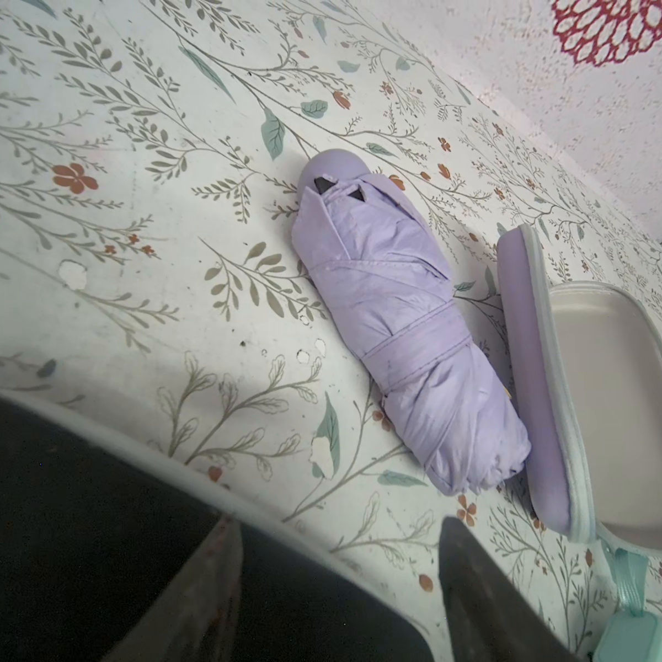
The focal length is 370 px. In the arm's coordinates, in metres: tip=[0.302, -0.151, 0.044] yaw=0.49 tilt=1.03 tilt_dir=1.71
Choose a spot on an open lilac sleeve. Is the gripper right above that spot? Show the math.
Open lilac sleeve: at (637, 413)
Where the gripper would land: (291, 534)
Gap right in the picture ≈ 0.250 m
Gap up in the picture ≈ 0.069 m
Picture right, in the arm's axes = (cos(yaw), sin(yaw)) = (cos(0.49), sin(0.49)) = (0.882, 0.471)
Picture up, in the arm's axes = (-sin(yaw), cos(yaw)) = (-0.471, 0.882)
Move = gap right × picture right + gap up × picture up = 0.250 × (0.882, 0.471) + 0.069 × (-0.471, 0.882) = (0.188, 0.179) m
Goal = tip + move = (0.302, -0.151) + (0.188, 0.179) = (0.490, 0.028) m
Distance to move = √(0.188² + 0.179²) = 0.260 m
Lined up (within 0.02 m)? 0.260 ≥ 0.02, so no
